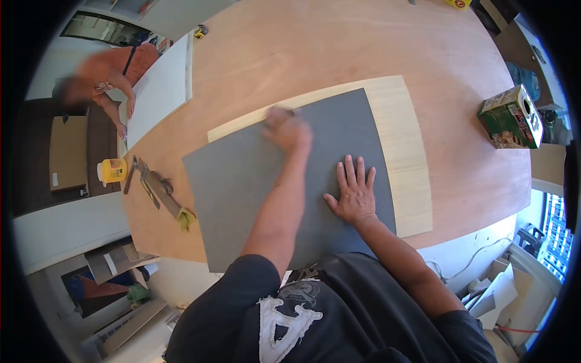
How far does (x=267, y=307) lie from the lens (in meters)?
0.185

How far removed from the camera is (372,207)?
46.7 centimetres

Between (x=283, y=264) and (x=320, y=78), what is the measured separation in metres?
0.512

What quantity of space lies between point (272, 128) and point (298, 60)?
0.252 metres

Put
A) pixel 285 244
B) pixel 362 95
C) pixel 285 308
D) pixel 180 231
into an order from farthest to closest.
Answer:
pixel 180 231, pixel 362 95, pixel 285 244, pixel 285 308

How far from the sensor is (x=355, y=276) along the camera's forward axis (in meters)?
0.283

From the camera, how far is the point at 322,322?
18.1 centimetres

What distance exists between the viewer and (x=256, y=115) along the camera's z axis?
0.536 meters

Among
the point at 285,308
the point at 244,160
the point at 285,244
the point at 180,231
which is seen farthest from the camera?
the point at 180,231

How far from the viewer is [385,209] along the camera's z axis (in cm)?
48.4

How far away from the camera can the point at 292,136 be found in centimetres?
47.7

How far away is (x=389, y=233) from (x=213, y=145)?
60.7 cm

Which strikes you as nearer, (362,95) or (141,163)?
(362,95)

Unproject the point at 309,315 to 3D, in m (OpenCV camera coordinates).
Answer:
(0.017, 0.158, 0.189)

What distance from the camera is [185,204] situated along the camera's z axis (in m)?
0.702

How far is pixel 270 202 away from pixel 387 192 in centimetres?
32.2

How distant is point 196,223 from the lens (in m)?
0.705

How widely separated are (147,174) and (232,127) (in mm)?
613

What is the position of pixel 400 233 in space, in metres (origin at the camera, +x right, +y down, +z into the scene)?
(0.311, 0.137, 0.471)

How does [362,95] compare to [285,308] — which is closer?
[285,308]

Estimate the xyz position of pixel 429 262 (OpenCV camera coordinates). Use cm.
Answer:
(113.5, 63.4, 116.4)

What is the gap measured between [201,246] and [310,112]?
69.4 cm

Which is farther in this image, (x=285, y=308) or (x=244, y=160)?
(x=244, y=160)
